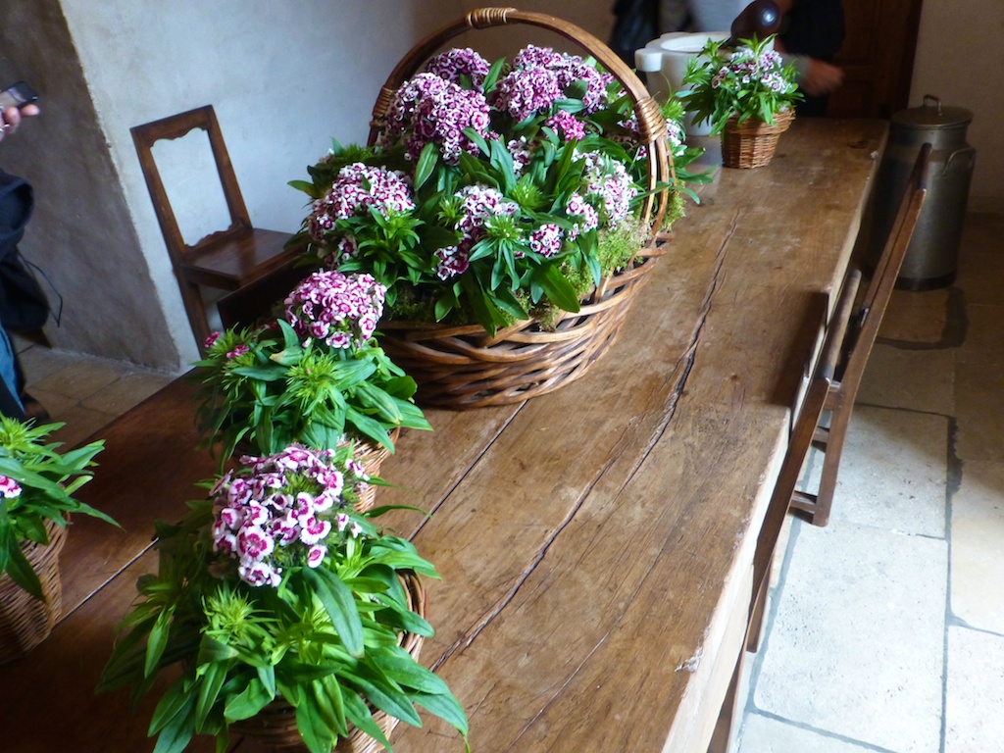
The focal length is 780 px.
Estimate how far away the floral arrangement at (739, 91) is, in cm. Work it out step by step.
Edges: (677, 95), (801, 95)
Physical span ≈ 31.4 cm
Span in pixels = 801 - 677 = 124 px
Depth = focal length × physical span / span in pixels = 780 × 31.4 / 124 = 197.5 cm
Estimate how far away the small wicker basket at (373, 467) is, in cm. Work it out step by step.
Edges: (394, 429), (362, 512)
Physical span ≈ 11.1 cm
Span in pixels = √((394 - 362)² + (512 - 429)²) = 89 px
Depth = focal length × physical span / span in pixels = 780 × 11.1 / 89 = 97.3 cm
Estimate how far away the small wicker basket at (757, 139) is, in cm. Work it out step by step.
Edges: (723, 129), (788, 129)
Physical span ≈ 17.3 cm
Span in pixels = 788 - 723 = 65 px
Depth = focal length × physical span / span in pixels = 780 × 17.3 / 65 = 207.6 cm
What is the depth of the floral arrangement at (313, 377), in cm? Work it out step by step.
Edges: (197, 421), (428, 422)
Physical span ≈ 27.9 cm
Span in pixels = √((428 - 197)² + (422 - 421)²) = 231 px
Depth = focal length × physical span / span in pixels = 780 × 27.9 / 231 = 94.2 cm
